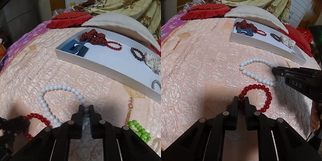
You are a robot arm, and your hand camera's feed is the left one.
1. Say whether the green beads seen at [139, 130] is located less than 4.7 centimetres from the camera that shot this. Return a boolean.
false
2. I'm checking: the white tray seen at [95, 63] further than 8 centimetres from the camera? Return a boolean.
true
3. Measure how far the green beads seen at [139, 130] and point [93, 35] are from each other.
29.0 centimetres
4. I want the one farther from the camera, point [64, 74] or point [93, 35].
point [93, 35]
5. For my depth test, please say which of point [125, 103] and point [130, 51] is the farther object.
point [130, 51]
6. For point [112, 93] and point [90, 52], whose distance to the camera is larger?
point [90, 52]
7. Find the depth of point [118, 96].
13.0 centimetres
